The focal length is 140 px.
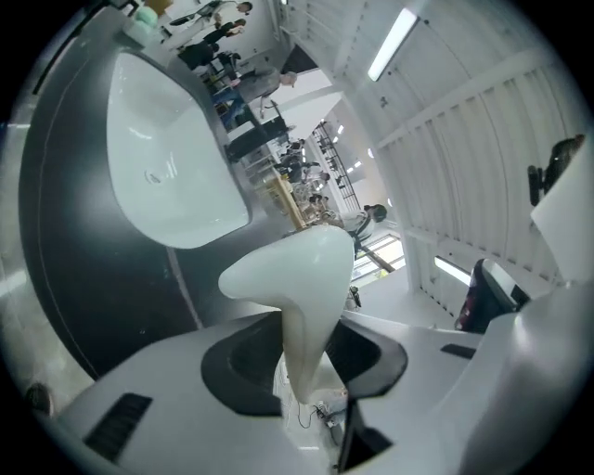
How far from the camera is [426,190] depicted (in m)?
1.79

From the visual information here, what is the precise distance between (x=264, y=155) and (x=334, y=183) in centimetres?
581.4

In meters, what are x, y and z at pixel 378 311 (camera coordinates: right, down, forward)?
(2.177, 1.949, 3.328)

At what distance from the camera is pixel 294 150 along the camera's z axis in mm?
4384

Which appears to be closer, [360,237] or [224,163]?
[224,163]

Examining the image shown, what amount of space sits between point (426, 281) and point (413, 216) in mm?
1714

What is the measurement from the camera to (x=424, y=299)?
8.925 feet

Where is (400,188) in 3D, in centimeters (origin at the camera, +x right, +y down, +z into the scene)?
(209.5, -107.2, 243.7)

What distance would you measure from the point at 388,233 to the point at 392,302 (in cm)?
427.7

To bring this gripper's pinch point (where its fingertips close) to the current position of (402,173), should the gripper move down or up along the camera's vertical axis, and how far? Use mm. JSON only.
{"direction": "up", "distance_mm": 1354}

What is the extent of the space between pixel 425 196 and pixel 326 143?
652.8 centimetres

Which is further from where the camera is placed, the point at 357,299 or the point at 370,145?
the point at 357,299

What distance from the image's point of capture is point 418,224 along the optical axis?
2367 mm

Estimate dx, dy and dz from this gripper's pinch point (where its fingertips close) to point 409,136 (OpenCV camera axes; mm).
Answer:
(1721, -1678, 1440)

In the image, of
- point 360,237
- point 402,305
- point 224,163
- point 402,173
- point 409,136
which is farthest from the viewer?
point 402,305

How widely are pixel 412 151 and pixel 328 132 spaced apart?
6350 millimetres

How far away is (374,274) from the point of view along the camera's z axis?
5.01 m

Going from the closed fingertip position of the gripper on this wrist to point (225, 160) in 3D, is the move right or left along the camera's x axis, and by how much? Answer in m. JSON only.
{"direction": "left", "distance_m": 0.218}

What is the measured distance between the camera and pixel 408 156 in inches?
71.21

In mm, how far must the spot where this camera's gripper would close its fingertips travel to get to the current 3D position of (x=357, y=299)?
3905

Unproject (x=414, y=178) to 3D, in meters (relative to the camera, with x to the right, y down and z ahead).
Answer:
(2.034, -1.096, 1.946)

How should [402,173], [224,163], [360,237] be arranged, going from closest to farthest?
[224,163] < [360,237] < [402,173]

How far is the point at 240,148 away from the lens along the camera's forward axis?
1.148ft

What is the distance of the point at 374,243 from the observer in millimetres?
6719

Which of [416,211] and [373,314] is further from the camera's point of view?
[373,314]

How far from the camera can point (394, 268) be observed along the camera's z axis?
4595 mm

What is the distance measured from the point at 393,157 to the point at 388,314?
3705mm
